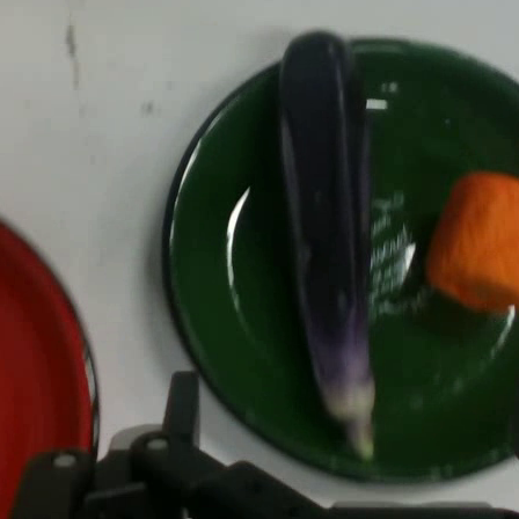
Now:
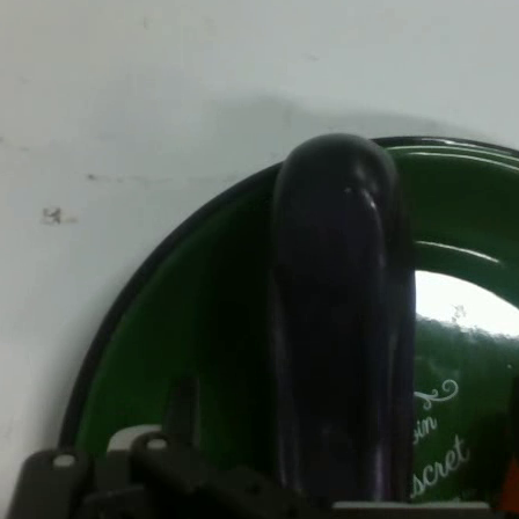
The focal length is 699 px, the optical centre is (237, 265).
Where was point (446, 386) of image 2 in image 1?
[396, 197]
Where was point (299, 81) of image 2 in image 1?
[299, 18]
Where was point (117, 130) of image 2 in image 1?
[184, 55]
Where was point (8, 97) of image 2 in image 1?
[116, 40]
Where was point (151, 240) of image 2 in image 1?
[209, 120]
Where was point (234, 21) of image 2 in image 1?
out of view
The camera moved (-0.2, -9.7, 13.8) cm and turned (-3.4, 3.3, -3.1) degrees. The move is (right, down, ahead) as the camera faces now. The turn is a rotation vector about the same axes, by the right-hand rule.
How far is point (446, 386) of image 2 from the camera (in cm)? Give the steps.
Match in image 1: (396, 197)
Lens distortion: small
Without the rotation = (396, 197) rotated by (3.4, -3.3, 3.1) degrees = (360, 163)
Shift in y = 163 - 386 = -223 px
Pixels from centre = 163 - 265 = -102 px
Depth = (focal length * move down - pixels from centre * move ahead) / shift = (699 * (-9.7) - (-102) * 13.8) / (-223) = (-6780.3 - (-1407.6)) / (-223) = -5372.7 / (-223) = 24.1 cm
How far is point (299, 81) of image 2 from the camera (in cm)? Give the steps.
Match in image 1: (299, 18)
Lens distortion: small
Without the rotation = (299, 18) rotated by (3.4, -3.3, 3.1) degrees = (274, -26)
Shift in y = -26 - 81 = -107 px
Pixels from centre = -26 - 265 = -291 px
Depth = (focal length * move down - pixels from centre * move ahead) / shift = (699 * (-9.7) - (-291) * 13.8) / (-107) = (-6780.3 - (-4015.8)) / (-107) = -2764.5 / (-107) = 25.8 cm
